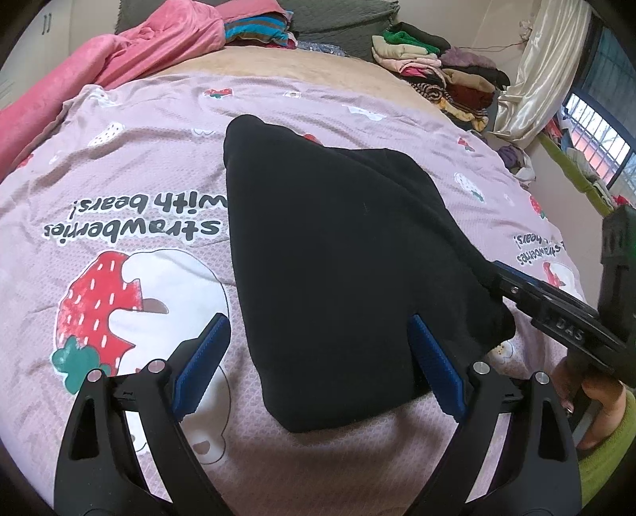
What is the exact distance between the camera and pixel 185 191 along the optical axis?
19.8 cm

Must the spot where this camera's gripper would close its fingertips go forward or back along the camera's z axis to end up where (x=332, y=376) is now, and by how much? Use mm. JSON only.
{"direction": "back", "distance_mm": 29}

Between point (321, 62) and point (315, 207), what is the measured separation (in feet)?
3.745

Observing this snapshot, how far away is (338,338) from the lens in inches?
4.41

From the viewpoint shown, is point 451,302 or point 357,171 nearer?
point 451,302

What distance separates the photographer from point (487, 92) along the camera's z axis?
1192 millimetres

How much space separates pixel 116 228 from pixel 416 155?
0.422 m

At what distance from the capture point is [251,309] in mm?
118

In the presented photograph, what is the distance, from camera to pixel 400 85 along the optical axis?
0.914m

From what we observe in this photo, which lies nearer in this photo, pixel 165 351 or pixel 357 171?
pixel 165 351

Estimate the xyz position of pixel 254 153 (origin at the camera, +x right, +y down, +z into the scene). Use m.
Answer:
(-0.048, -0.076, 0.170)

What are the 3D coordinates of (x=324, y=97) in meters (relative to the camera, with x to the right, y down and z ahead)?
(0.016, -0.331, 0.444)

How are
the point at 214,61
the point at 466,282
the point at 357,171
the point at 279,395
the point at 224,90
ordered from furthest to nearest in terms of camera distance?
the point at 214,61 > the point at 224,90 > the point at 357,171 > the point at 466,282 > the point at 279,395

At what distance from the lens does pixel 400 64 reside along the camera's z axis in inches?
44.57

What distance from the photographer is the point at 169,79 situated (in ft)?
1.274

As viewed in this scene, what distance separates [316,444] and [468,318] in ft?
0.422

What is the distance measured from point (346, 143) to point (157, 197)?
10.01 inches

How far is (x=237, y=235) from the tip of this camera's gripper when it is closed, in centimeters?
6.6

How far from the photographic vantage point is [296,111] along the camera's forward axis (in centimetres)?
35.7

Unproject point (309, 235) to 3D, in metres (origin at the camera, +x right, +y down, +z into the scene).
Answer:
(-0.005, -0.010, 0.139)

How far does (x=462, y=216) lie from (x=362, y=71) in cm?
107.1

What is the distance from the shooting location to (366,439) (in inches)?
4.44

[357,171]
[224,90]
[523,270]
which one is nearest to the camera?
[357,171]

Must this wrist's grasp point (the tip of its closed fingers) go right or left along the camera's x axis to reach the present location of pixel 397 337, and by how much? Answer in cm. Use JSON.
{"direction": "right", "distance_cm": 4.2}

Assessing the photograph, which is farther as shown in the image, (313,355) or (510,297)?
(510,297)

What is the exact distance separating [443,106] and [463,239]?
160.4cm

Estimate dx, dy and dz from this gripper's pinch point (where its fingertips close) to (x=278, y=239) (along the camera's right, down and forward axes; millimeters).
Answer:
(-21, -42, 5)
